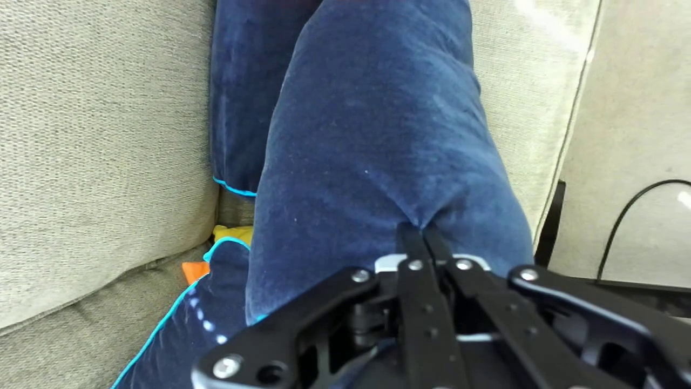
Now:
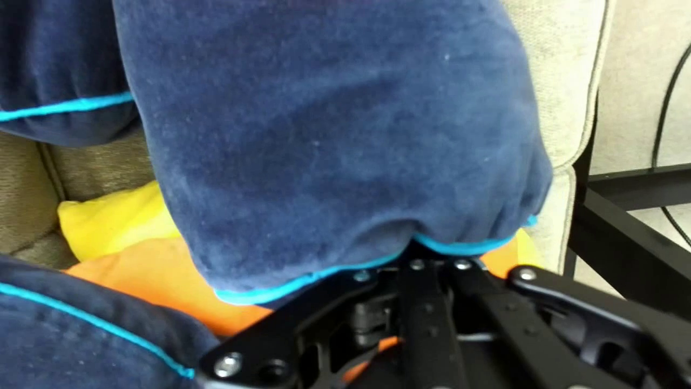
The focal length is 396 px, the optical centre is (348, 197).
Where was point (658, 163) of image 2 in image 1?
[603, 277]
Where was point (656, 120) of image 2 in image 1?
[605, 244]
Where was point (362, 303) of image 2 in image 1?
on the gripper
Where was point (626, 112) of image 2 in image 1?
[583, 233]
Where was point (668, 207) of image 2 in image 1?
hidden
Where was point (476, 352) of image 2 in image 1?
on the gripper
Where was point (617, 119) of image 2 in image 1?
[575, 237]
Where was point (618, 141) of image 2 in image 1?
[574, 253]
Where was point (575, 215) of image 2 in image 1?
hidden
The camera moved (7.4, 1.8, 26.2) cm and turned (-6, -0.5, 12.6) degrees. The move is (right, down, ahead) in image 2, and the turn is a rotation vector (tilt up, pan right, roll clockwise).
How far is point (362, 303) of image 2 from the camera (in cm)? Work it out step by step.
In image 1: it moves with the camera, so can't triangulate
Estimated depth ≈ 11.6 cm
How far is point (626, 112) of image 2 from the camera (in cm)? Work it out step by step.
In image 1: (583, 233)
Lens distortion: small
Corrected for the turn = (583, 233) rotated by (6, 0.5, -12.6) degrees = (586, 139)
Parallax in x = 586 - 626 = -40 px
Pixels from centre = 586 - 348 = 238 px
Depth = (focal length * move right - pixels from centre * move ahead) / parallax = (396 * 7.4 - 238 * 26.2) / (-40) = (2930.4 - 6235.6) / (-40) = -3305.2 / (-40) = 82.6 cm
